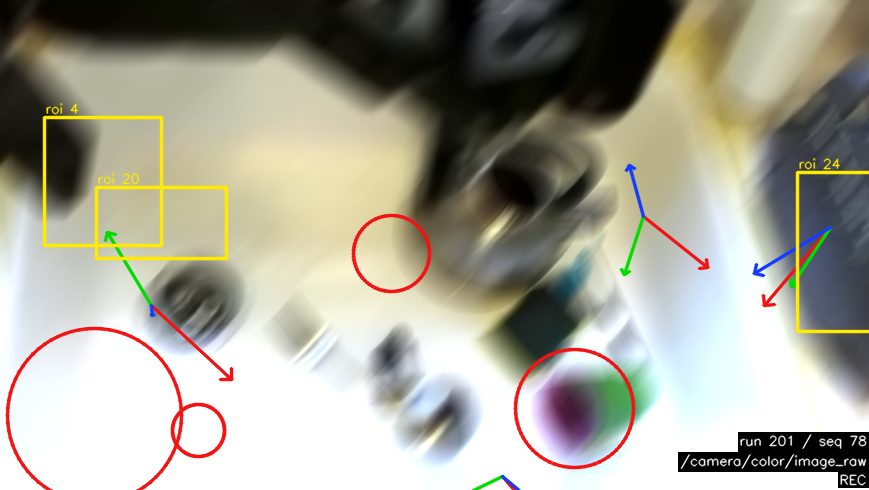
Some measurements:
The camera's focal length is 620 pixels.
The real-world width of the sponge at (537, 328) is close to 3.0 inches.
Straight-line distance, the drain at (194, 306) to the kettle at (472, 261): 12.5 inches.
